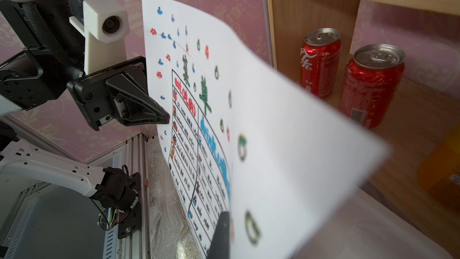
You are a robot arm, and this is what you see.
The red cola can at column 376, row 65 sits 26 centimeters from the gripper's fingertips.
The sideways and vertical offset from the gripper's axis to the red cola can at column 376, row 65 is 19 centimeters right and 5 centimeters up.
